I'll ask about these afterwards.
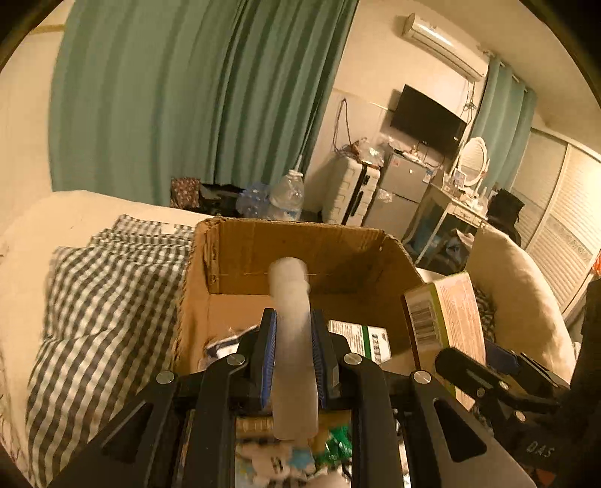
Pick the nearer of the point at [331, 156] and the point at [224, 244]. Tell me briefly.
The point at [224, 244], it seems.
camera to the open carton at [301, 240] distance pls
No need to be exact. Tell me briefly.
Around 31 centimetres.
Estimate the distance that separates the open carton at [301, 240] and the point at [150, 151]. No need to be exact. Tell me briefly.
Just about 104 centimetres.
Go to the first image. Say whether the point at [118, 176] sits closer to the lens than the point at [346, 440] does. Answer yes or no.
no
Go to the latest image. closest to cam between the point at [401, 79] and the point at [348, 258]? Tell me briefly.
It's the point at [348, 258].
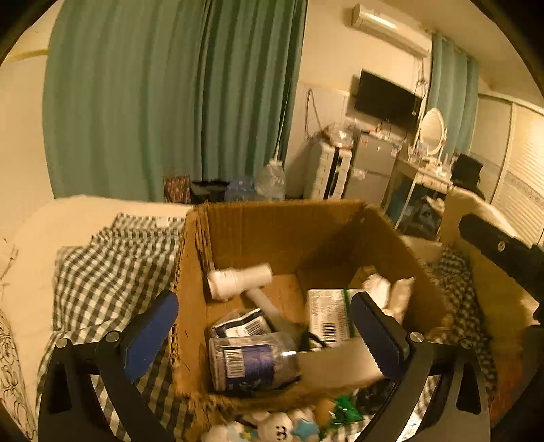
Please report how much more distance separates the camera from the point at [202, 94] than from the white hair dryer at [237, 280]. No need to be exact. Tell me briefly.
The point at [202, 94] sits 102 centimetres further back.
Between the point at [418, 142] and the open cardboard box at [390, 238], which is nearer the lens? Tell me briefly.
The open cardboard box at [390, 238], it seems.
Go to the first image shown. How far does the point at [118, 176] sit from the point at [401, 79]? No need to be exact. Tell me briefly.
approx 208 centimetres
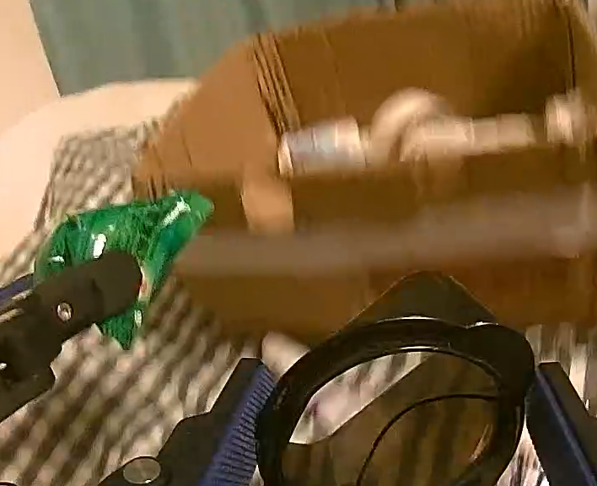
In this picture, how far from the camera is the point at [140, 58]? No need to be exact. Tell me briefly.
Somewhere near 110 centimetres.
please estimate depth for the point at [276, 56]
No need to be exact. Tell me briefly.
Roughly 43 centimetres.
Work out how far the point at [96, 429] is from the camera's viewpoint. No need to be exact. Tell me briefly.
I'd estimate 29 centimetres.
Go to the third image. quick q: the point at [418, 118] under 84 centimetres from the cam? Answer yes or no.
yes
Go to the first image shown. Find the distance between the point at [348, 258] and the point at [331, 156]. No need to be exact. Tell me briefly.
Close to 164 centimetres.
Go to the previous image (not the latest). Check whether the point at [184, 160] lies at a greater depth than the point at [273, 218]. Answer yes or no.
yes
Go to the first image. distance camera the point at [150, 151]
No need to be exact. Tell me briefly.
It's about 89 centimetres away.
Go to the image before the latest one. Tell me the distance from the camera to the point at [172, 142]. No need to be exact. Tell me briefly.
125 centimetres.
